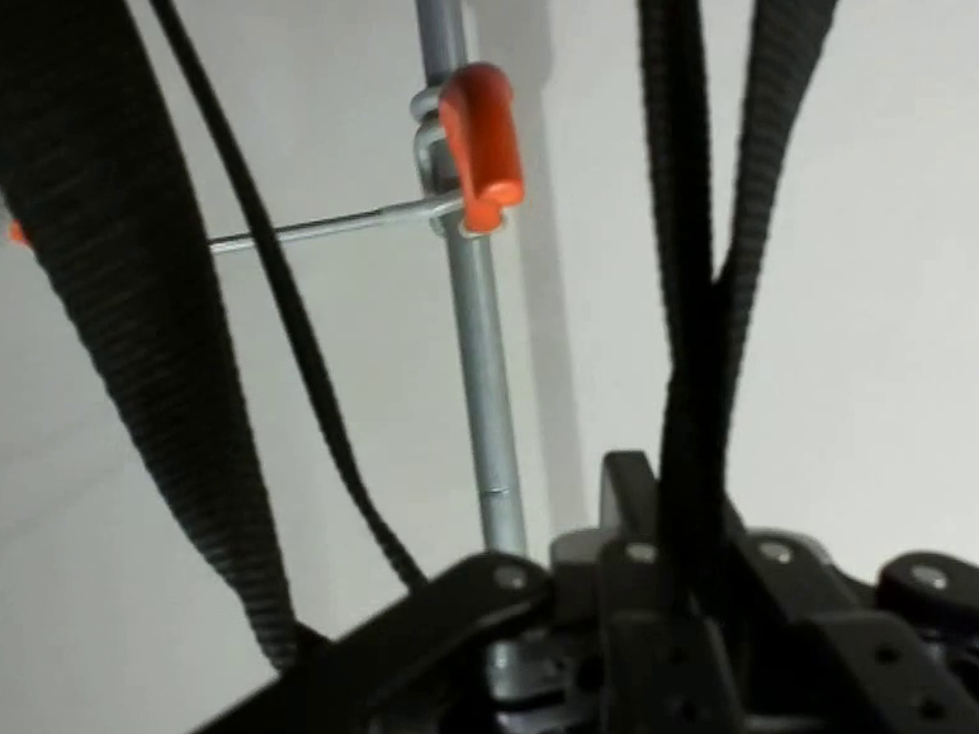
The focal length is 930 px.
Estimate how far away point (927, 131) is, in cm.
59.6
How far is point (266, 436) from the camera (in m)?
0.836
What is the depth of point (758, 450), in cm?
66.1
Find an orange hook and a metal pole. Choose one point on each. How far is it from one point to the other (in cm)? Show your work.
Orange hook: at (474, 98), depth ≈ 28.0 cm
Metal pole: at (492, 434), depth ≈ 58.3 cm
Gap across the image ≈ 10.1 cm
Depth gap = 58.3 − 28.0 = 30.3 cm
Straight-line distance = √(gap across the image² + depth gap²) = √(10.1² + 30.3²) = 31.9 cm
